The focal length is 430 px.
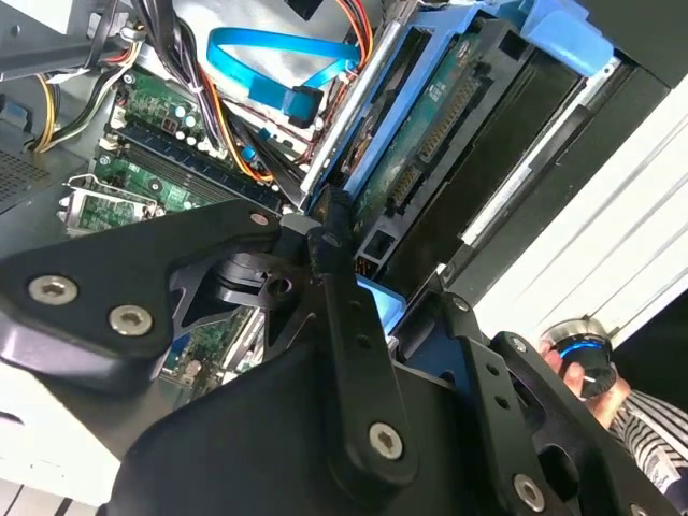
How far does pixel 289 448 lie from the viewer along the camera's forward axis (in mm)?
63

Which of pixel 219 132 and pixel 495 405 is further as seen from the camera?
pixel 219 132

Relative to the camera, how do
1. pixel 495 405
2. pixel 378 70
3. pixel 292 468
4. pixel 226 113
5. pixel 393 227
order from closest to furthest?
pixel 292 468
pixel 495 405
pixel 393 227
pixel 378 70
pixel 226 113

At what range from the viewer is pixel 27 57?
20.6cm

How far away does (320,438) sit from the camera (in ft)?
0.220

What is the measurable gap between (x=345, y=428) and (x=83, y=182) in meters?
0.360

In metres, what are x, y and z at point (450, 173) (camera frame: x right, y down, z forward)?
(0.031, -0.023, 0.121)

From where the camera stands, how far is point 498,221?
0.646ft

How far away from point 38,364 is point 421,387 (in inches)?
2.63

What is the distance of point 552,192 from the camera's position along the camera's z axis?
186mm

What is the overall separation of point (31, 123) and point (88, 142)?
0.146 ft

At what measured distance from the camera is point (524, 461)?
0.072 m

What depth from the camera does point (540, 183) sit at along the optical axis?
0.604ft

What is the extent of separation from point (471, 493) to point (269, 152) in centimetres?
25.1

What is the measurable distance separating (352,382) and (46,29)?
247 millimetres

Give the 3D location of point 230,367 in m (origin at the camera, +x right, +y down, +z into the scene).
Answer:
(-0.095, 0.095, 0.363)

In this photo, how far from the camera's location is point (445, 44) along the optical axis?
0.126 meters

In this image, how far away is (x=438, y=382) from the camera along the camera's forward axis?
92 millimetres

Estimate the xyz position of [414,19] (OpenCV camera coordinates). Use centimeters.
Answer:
(2.9, -9.4, 16.9)

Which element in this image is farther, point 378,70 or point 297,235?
point 378,70

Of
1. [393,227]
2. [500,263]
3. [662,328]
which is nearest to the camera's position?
[393,227]

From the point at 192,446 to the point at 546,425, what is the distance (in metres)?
0.082
